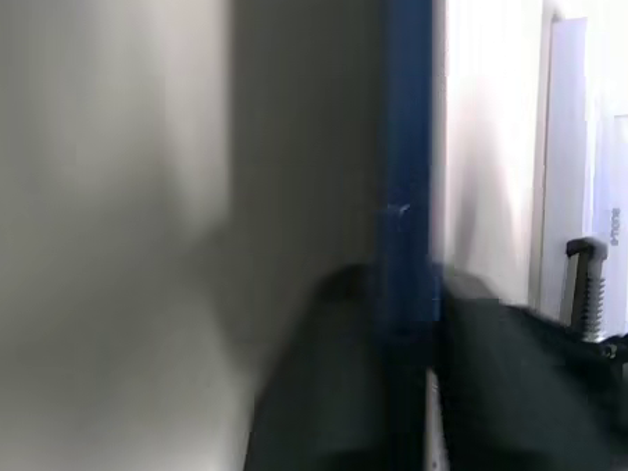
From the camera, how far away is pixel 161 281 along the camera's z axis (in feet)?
0.278

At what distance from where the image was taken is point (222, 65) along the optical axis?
3.66 inches

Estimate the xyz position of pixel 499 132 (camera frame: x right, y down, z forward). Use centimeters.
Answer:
(7.5, -4.1, 21.6)

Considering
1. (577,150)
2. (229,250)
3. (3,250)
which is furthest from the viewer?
(577,150)

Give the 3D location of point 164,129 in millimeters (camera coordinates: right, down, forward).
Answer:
(-22, -16, 83)

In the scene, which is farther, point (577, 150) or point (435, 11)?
point (577, 150)

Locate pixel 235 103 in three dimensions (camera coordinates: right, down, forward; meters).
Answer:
(-0.013, -0.023, 0.095)

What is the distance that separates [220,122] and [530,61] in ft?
0.666

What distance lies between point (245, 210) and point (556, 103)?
23.5 cm

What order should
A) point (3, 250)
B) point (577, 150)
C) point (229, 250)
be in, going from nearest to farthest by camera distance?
point (3, 250)
point (229, 250)
point (577, 150)

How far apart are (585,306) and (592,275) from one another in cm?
1.3

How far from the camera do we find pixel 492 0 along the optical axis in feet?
0.646

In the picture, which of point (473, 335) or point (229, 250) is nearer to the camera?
point (473, 335)

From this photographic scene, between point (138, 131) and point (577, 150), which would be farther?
point (577, 150)

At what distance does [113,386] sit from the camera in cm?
7.8

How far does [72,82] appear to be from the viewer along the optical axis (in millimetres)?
72

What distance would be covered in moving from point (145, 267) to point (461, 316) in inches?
1.82

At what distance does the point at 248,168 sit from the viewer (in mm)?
99

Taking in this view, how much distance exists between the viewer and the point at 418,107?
77mm

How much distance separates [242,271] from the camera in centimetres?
9.8

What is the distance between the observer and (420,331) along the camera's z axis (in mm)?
75

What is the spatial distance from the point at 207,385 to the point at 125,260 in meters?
0.027
